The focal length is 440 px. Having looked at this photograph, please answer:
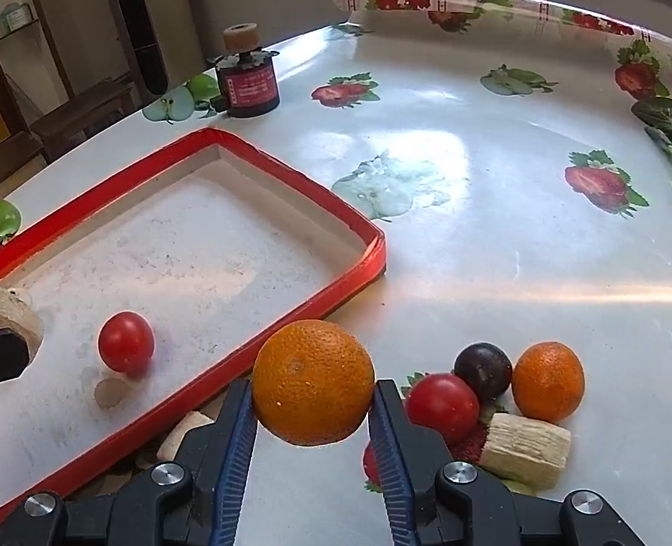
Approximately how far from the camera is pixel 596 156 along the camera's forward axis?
324 mm

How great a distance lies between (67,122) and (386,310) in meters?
1.519

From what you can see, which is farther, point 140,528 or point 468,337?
point 468,337

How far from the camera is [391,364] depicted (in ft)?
0.695

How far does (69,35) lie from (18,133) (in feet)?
1.728

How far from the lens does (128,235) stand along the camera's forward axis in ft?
0.972

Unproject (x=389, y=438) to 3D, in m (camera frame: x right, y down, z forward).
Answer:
(0.013, 0.038, 0.094)

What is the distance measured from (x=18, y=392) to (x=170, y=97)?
0.340m

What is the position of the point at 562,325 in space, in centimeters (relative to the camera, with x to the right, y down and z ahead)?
(12.5, 2.8, 21.6)

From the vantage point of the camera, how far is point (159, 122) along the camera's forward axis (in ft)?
1.331

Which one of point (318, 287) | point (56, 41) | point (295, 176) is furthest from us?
point (56, 41)

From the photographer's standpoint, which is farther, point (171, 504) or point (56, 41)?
point (56, 41)

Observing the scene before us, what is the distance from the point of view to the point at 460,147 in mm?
339

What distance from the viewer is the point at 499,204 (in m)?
0.286

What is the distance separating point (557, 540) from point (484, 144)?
1.082ft

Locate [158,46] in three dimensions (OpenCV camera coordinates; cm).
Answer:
(-77.0, -101.0, 162.6)

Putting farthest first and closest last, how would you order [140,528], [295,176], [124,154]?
1. [124,154]
2. [295,176]
3. [140,528]

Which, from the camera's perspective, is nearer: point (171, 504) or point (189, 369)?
point (171, 504)

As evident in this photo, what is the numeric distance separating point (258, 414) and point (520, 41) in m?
0.556

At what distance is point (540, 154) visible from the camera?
327mm

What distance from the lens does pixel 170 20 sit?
5.290 ft

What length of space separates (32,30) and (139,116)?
1755mm

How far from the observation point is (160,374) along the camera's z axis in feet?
0.704
